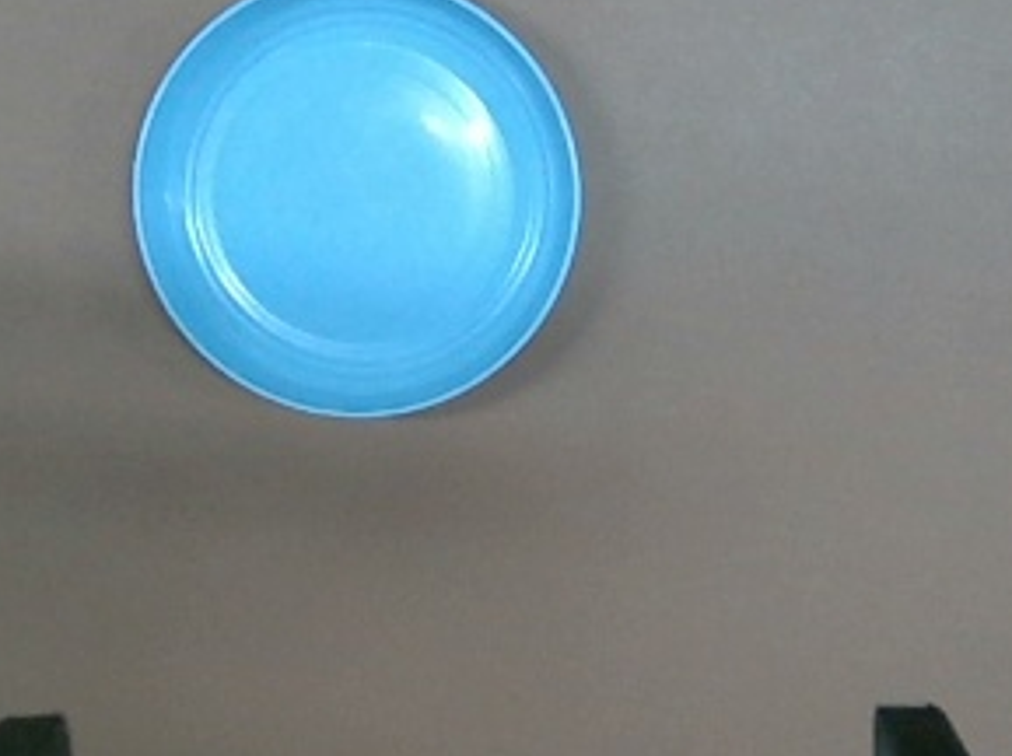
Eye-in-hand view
Can I get the width of the blue plate in centimetres? Number only. 19.7
